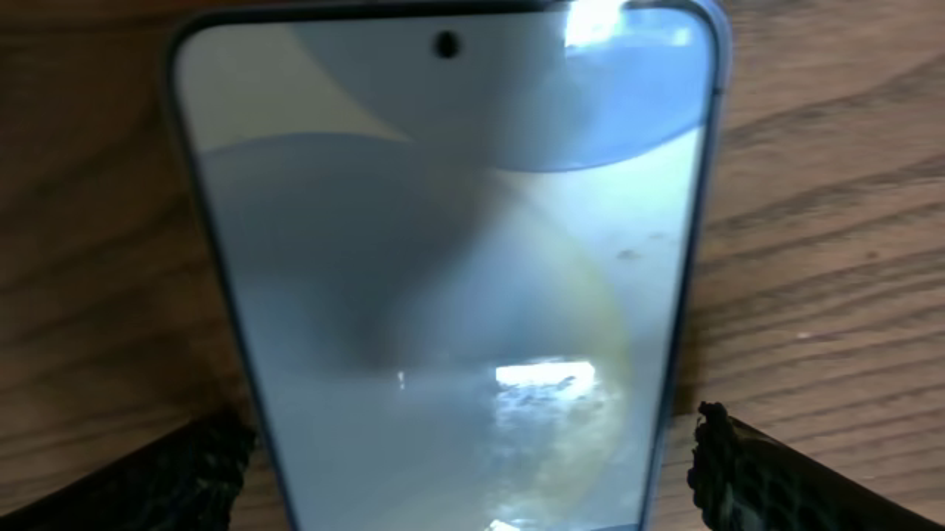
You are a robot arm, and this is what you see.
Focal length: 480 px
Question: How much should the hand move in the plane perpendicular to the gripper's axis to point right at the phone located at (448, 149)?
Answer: 3 millimetres to the left / 56 millimetres up

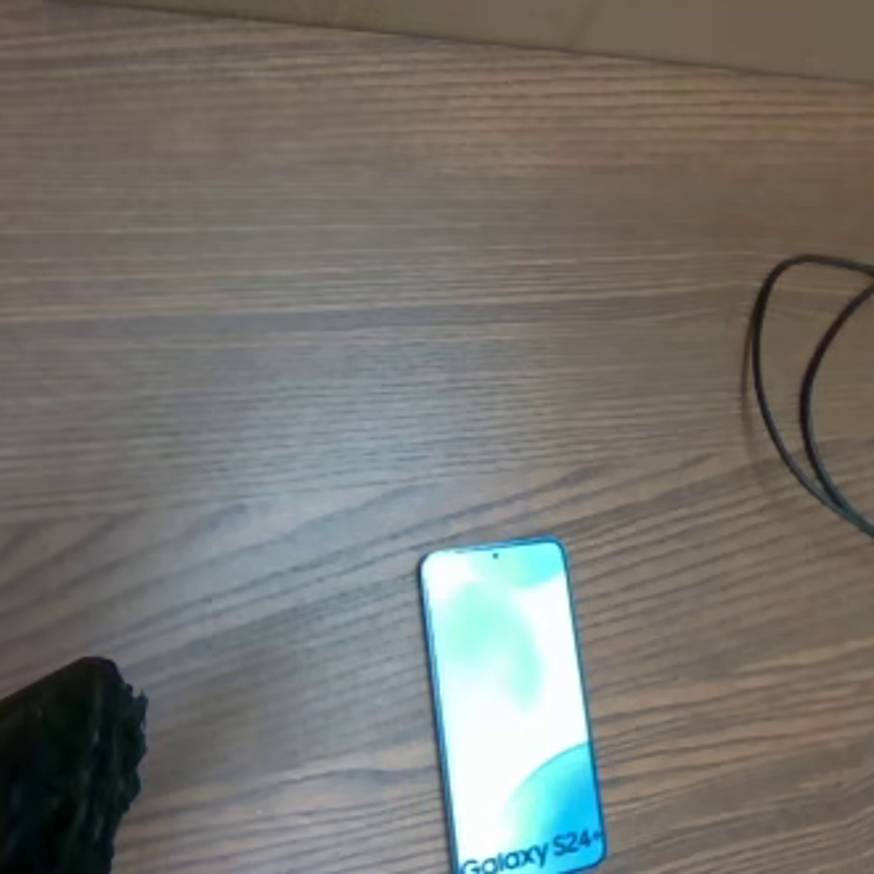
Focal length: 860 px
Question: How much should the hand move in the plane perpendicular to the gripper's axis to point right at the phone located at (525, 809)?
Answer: 13 millimetres to the left / 282 millimetres down

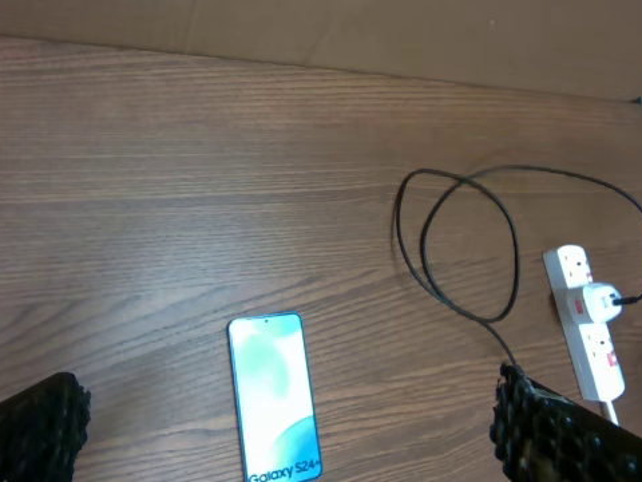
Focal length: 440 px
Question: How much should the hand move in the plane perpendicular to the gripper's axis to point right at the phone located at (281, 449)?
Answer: 13 millimetres to the left / 282 millimetres down

